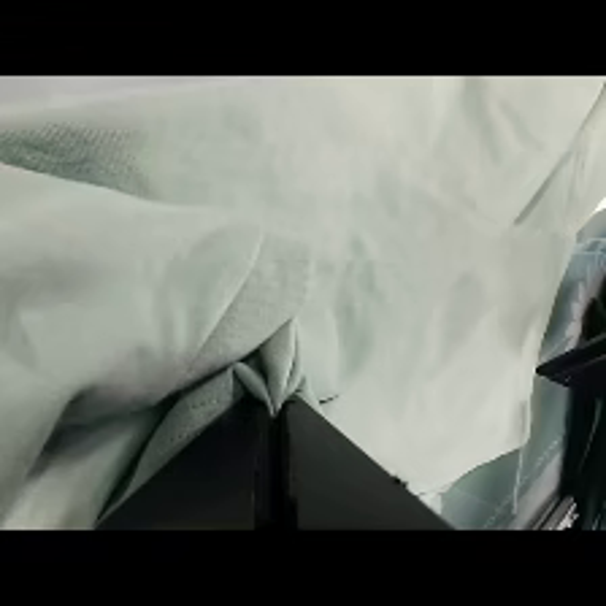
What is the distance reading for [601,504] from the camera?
660 millimetres
